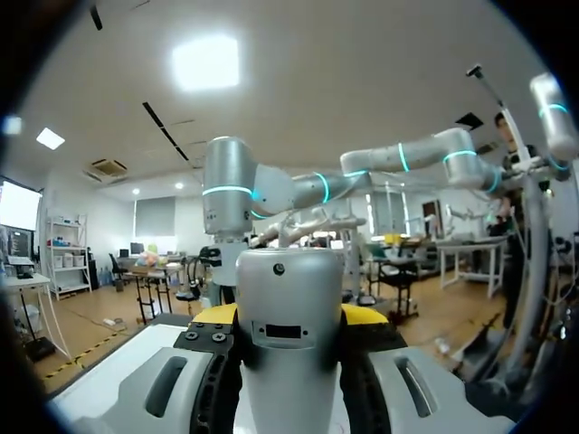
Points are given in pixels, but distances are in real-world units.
The Euclidean distance from point (382, 98) to point (228, 78) measures 1.8 meters.
Of point (420, 217) and point (382, 98), nearest the camera position is point (382, 98).
Between point (228, 78) and point (381, 231), the lens is nearest to point (228, 78).
The camera depth at point (384, 150) is 0.6 meters.
The estimated depth of point (399, 89) from the camera is 1.6 meters.
The camera is separated from point (363, 134) by 2.8 meters.
